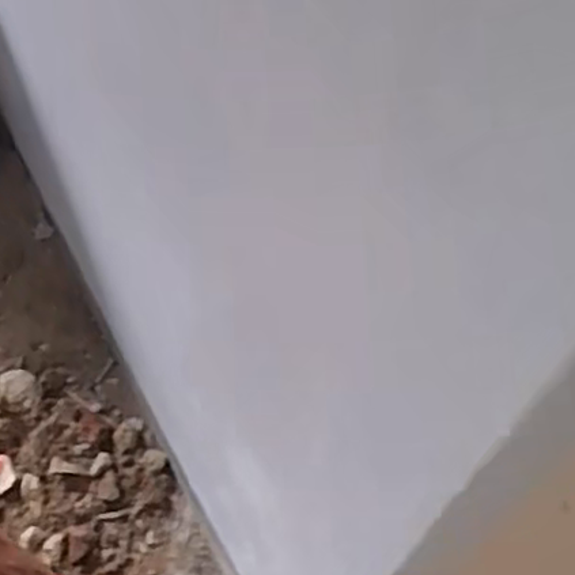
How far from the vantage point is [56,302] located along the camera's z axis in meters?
1.33

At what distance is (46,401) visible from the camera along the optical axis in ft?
4.09

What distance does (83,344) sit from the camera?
1.30 meters

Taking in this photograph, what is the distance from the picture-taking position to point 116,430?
4.075ft

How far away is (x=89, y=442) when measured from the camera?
4.052 feet

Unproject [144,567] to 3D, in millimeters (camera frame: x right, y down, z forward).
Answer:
(-194, 378, 1209)

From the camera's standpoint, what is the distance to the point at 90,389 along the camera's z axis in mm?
1281

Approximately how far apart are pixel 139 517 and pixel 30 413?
0.21 m

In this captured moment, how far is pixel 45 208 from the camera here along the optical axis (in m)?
1.36

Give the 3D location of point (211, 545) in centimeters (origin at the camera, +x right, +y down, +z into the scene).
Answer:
(-10.3, 34.2, 119.5)

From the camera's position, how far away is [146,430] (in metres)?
1.26

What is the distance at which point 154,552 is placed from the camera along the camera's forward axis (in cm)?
121.1

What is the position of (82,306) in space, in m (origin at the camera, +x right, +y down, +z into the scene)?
(-0.306, 0.029, 1.308)
